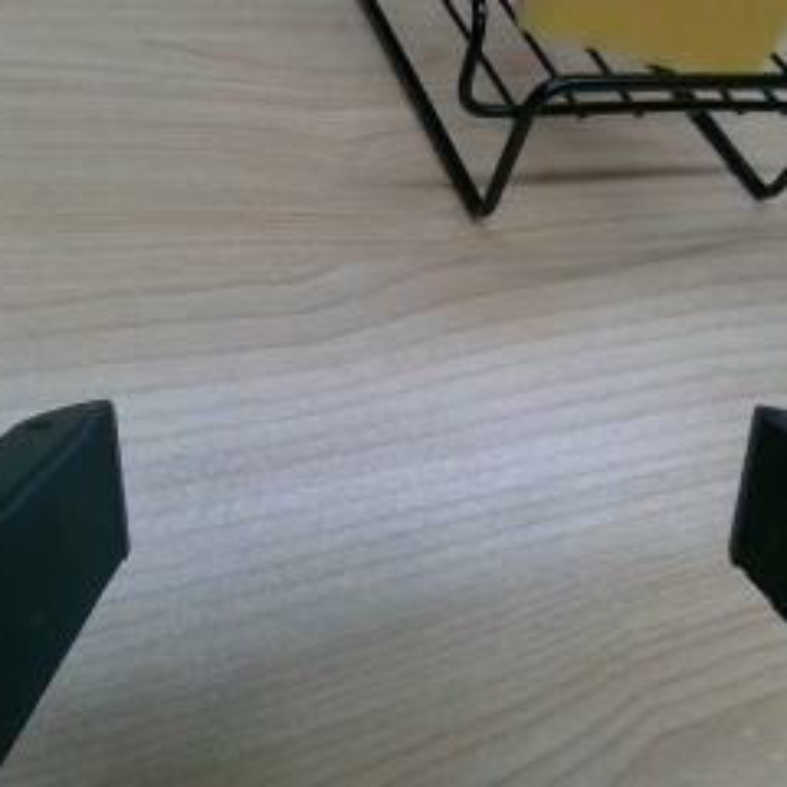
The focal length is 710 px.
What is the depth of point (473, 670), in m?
0.132
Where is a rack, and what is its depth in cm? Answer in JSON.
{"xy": [696, 100], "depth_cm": 18.6}
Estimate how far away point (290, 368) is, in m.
0.160
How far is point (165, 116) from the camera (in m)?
0.197
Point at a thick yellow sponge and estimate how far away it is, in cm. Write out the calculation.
Position in the image: (683, 34)
Edge pixels: (539, 36), (782, 36)
Size in pixels = 782 - 539 = 243 px
Physical size ~ 6.3 cm
Distance = focal length * physical size / size in pixels = 710 * 6.3 / 243 = 18.4 cm
